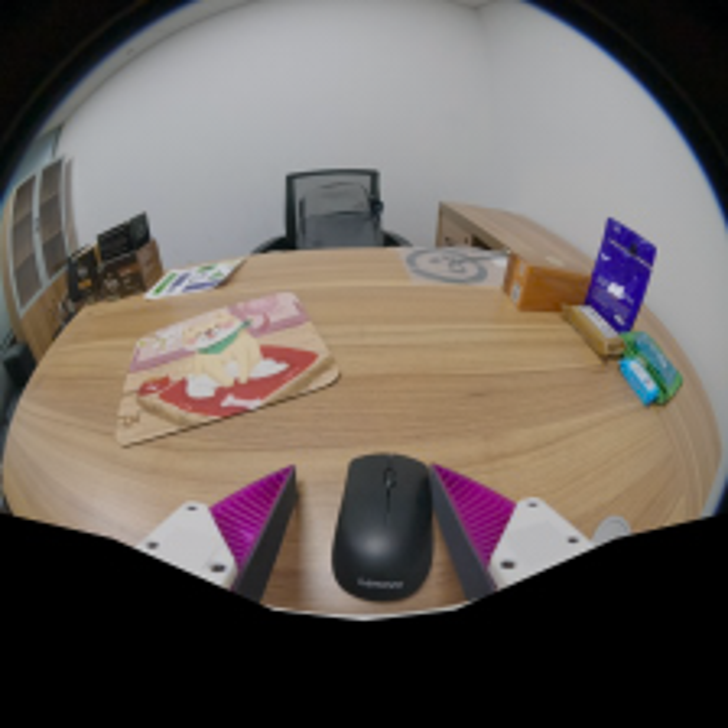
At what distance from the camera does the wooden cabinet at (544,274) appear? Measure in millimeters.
353 millimetres

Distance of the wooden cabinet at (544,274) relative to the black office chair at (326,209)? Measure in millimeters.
927 millimetres

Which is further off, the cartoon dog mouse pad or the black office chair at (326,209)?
the black office chair

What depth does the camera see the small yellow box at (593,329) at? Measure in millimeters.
314 millimetres

